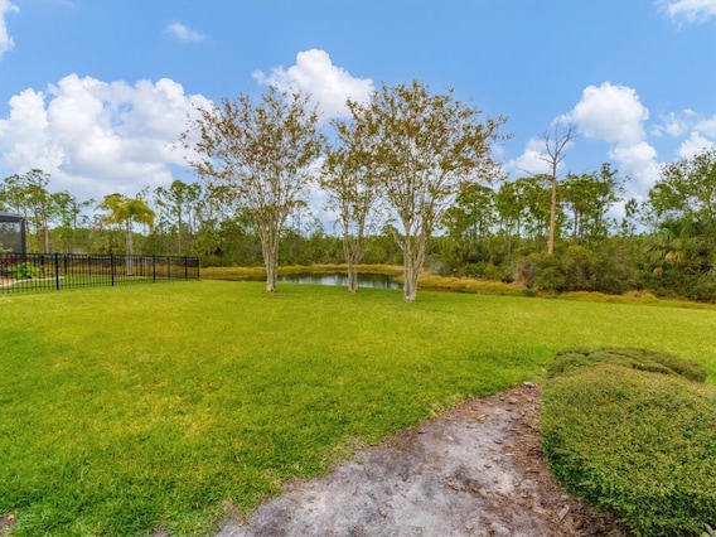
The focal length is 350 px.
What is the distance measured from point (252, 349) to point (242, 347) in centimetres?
21

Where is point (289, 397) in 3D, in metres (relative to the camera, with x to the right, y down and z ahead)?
(-0.66, 1.24, 3.39)

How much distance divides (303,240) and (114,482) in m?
38.1

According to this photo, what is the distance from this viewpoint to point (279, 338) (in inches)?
217

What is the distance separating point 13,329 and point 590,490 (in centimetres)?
747

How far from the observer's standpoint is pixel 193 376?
3.90 meters

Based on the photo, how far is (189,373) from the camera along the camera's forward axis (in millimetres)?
3967

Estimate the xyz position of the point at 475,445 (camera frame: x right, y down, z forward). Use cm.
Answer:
(91, 137, 275)

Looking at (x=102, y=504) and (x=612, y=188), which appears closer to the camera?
(x=102, y=504)

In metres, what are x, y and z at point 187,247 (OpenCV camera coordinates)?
(-15.10, -1.84, 31.14)

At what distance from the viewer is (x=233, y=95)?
11.2m

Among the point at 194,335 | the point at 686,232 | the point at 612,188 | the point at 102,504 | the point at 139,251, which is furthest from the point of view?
the point at 139,251

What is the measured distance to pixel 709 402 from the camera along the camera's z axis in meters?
2.12

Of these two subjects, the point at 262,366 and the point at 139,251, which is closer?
the point at 262,366

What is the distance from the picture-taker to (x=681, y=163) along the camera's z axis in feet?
69.6

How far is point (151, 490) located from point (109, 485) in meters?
0.27

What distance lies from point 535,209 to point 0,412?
29.2 metres

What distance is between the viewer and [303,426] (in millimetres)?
2878

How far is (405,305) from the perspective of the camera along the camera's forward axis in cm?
961

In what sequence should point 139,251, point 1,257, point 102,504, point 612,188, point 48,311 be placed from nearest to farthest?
point 102,504 < point 48,311 < point 1,257 < point 612,188 < point 139,251

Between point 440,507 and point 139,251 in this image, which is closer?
point 440,507

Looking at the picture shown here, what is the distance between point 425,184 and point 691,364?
7.92 meters

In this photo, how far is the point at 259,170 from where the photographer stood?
11815 millimetres
